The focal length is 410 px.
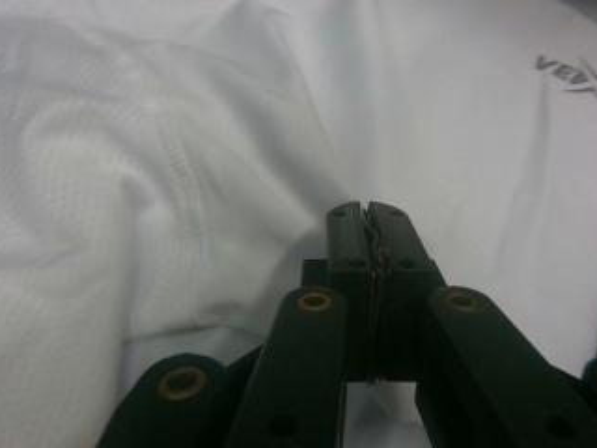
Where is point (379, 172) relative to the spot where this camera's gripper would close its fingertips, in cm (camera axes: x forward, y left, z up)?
(2.5, -1.0, 2.5)

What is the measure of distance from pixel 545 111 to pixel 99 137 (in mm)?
165

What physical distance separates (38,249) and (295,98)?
0.094 meters

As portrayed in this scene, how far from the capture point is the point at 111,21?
158 mm

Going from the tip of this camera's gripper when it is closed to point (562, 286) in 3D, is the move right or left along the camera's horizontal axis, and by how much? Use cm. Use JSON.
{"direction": "right", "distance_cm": 6.7}

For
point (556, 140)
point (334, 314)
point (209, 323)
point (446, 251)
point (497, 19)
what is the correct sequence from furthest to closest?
point (497, 19)
point (556, 140)
point (446, 251)
point (209, 323)
point (334, 314)

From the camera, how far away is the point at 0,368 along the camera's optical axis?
104 millimetres

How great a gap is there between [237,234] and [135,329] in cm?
3.8

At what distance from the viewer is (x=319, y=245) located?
109 mm

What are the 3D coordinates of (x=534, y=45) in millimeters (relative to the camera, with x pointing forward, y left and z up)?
(171, -104, 79)

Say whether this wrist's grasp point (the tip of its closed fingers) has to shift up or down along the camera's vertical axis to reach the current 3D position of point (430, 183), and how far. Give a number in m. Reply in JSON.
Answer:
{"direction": "up", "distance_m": 0.021}

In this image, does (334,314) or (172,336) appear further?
(172,336)

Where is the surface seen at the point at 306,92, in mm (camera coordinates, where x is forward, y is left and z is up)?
(150, -3, 49)

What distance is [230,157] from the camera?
13.4 cm

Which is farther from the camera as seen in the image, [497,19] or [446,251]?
[497,19]

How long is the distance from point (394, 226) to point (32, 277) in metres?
0.097

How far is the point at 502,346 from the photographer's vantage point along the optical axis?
59mm

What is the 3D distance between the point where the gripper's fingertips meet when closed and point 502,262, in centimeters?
5.0

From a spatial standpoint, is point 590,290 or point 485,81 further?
point 485,81

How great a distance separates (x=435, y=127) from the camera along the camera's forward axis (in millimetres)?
147

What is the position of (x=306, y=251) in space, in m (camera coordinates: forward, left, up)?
(0.107, -0.002, -0.007)

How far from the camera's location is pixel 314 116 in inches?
5.71

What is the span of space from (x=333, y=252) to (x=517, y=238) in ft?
0.259

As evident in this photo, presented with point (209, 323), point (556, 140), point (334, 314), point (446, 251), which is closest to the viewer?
point (334, 314)

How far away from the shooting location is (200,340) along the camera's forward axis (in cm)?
10.7

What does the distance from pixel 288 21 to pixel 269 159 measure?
68 millimetres

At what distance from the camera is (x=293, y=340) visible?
0.063 meters
